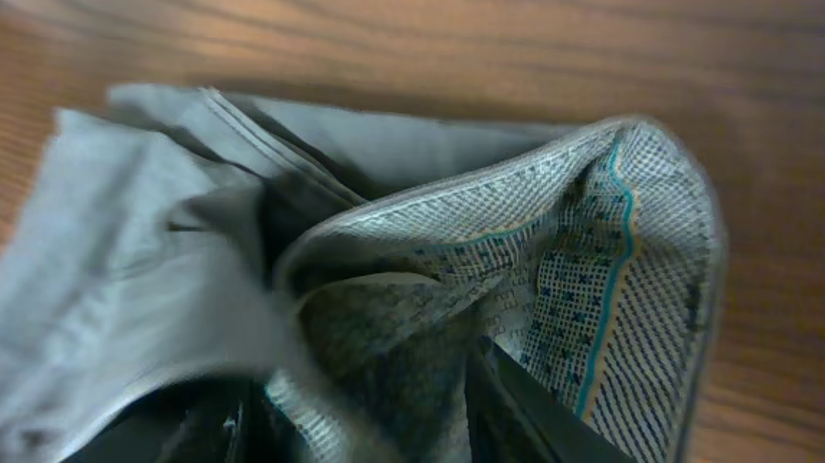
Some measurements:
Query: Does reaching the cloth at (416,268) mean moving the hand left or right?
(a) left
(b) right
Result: b
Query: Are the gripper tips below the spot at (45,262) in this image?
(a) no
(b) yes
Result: b
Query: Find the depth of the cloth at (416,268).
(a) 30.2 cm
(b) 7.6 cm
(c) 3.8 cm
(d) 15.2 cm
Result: d
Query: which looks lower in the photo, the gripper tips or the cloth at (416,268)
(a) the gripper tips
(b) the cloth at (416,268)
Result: a
